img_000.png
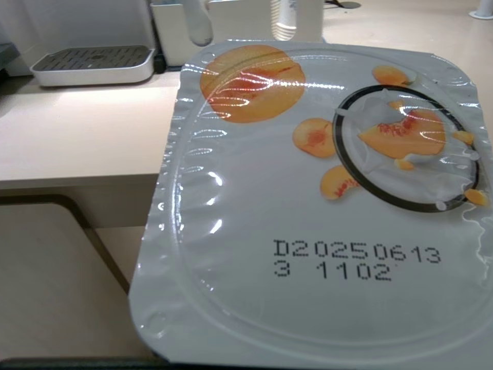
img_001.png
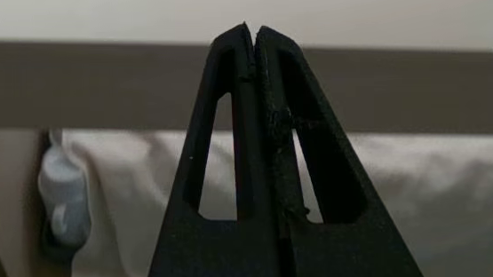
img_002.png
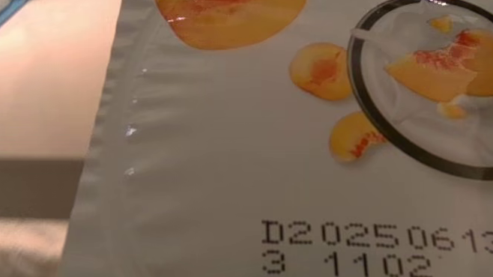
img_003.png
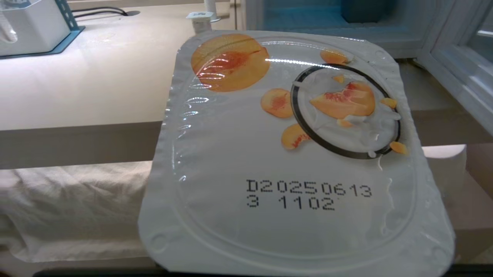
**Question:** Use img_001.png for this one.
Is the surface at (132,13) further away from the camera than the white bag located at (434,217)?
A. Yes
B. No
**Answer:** B

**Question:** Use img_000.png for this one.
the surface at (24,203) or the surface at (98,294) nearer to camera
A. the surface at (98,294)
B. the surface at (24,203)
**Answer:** B

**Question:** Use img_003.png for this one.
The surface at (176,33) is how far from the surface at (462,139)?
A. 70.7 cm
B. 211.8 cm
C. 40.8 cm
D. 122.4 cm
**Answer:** A

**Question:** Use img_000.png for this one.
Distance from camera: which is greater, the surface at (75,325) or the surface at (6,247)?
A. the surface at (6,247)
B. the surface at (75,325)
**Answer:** B

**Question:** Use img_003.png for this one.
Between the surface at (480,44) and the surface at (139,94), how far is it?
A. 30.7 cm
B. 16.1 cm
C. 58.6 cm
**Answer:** C

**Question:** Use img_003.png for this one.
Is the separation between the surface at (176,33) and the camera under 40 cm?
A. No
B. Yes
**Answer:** A

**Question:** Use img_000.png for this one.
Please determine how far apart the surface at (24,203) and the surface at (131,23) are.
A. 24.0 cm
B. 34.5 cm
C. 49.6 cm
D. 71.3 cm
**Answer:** B

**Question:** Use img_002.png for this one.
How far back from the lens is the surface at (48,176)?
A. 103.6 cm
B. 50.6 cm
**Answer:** B

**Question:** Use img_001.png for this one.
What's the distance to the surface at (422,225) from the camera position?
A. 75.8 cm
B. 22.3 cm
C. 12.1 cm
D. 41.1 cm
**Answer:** A

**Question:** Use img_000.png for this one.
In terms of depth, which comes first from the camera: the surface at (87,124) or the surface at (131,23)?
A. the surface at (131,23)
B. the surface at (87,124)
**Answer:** B

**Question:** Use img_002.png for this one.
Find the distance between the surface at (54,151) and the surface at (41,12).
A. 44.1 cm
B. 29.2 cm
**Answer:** A

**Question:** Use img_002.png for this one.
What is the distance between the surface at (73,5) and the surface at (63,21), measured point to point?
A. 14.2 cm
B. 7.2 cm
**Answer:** B

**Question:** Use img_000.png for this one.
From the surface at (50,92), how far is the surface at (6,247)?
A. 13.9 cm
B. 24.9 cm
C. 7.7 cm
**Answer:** B

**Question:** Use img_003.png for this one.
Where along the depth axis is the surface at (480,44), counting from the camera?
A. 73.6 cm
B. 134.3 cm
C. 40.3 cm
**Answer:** C

